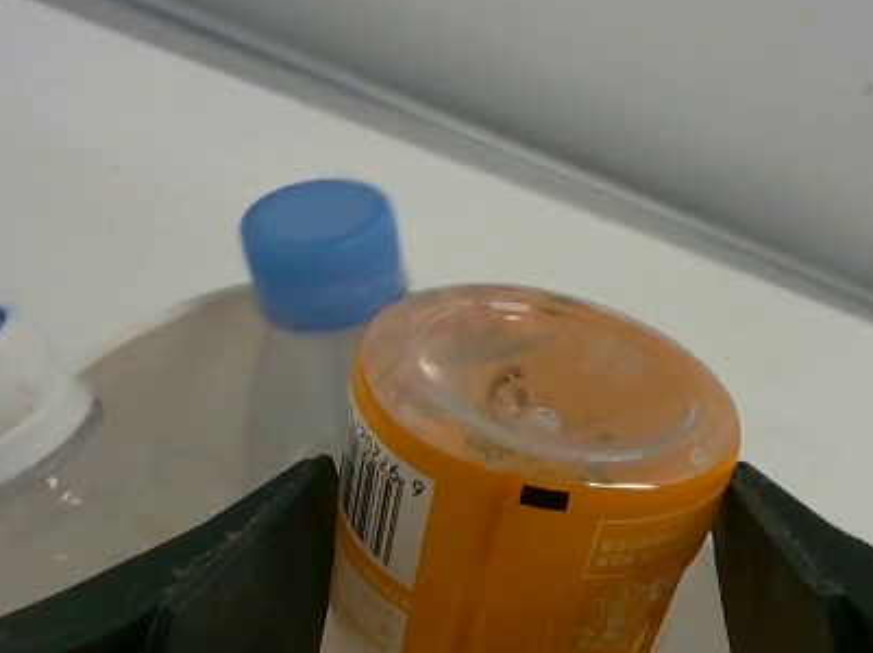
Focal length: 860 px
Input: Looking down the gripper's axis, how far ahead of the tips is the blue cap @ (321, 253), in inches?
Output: Approx. 1.8 in.
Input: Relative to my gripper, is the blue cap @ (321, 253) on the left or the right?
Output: Pretty sure it's left.
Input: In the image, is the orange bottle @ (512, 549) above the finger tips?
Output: No.
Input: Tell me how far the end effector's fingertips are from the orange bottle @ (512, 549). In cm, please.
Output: Roughly 3.6 cm.
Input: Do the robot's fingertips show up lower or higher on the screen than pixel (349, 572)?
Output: The robot's fingertips are higher in the photo.
